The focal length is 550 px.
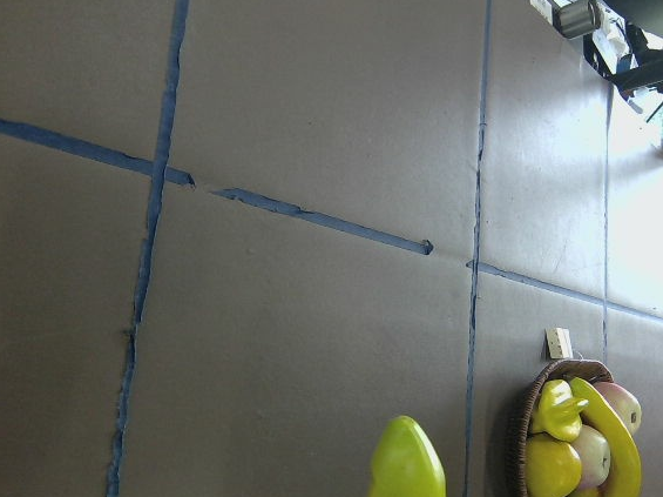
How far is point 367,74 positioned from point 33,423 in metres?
0.40

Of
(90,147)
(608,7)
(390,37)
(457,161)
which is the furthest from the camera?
(608,7)

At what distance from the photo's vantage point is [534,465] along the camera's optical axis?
1.984 feet

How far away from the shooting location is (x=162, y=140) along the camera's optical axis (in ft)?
1.24

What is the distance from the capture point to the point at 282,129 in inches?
17.68

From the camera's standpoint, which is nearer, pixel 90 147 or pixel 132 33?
pixel 90 147

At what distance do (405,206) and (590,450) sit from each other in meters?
0.38

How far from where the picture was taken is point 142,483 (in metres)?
0.35

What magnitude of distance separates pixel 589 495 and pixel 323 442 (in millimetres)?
421

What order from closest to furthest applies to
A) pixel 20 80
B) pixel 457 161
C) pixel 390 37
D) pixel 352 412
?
1. pixel 20 80
2. pixel 352 412
3. pixel 390 37
4. pixel 457 161

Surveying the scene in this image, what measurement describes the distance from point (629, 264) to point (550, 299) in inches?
13.17

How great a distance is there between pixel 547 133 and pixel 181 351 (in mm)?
633

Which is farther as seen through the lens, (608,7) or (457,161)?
(608,7)

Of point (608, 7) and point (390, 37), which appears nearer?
point (390, 37)

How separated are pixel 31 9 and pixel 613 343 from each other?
0.92 m

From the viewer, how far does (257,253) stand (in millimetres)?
423

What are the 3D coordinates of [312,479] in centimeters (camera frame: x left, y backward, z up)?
(1.5, -44.4, -19.0)

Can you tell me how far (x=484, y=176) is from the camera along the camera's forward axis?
0.66m

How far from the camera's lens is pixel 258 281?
42.2 centimetres

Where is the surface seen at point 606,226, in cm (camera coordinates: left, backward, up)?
(-46.9, -92.1, 3.8)

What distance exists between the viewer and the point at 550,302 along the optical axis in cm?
75.9

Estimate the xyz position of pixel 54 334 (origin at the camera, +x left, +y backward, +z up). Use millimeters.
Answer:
(161, -321, -50)

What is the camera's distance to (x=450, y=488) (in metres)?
0.57
